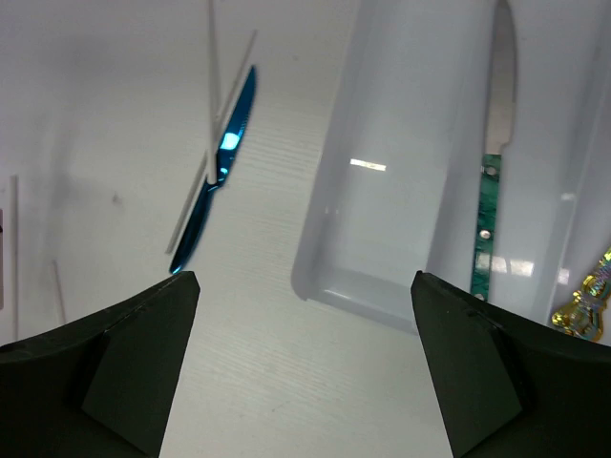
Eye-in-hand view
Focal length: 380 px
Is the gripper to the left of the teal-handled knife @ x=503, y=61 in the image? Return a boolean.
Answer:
True
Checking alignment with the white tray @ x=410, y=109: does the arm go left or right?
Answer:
Right.
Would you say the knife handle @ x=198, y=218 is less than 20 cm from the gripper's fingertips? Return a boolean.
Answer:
False
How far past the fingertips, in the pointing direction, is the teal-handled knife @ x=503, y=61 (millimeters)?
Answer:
Approximately 189 mm.
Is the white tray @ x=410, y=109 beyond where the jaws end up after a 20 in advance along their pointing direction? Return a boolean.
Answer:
False
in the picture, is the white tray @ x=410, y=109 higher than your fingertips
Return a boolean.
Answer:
True.
